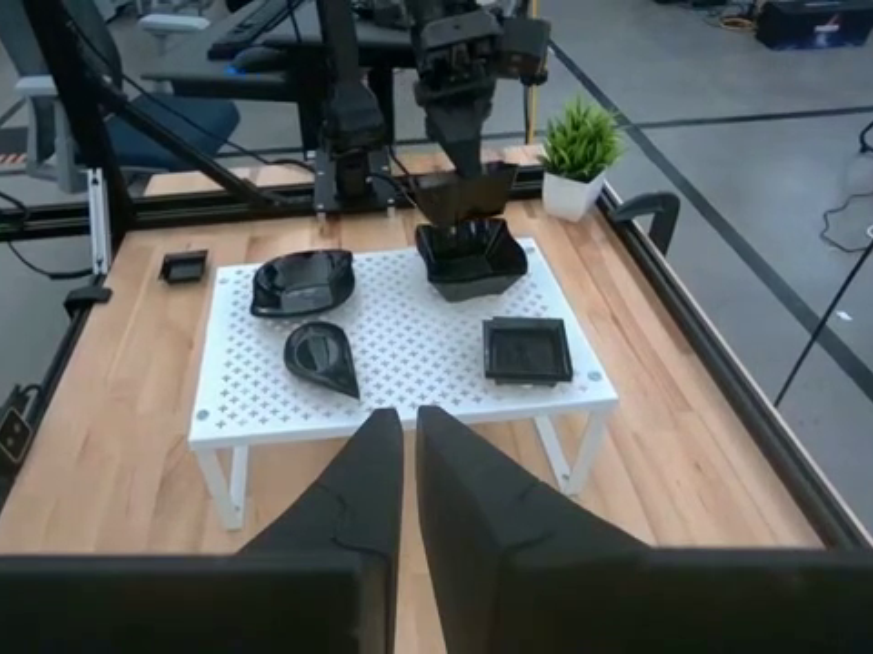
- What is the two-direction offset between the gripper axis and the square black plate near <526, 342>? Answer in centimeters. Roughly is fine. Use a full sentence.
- Aligning the claw with the square black plate near <526, 342> in gripper coordinates takes 12 cm to the right and 11 cm down.
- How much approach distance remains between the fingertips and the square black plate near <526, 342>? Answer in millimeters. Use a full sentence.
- The square black plate near <526, 342> lies ahead of the gripper tips, along the gripper axis, by 331 mm.
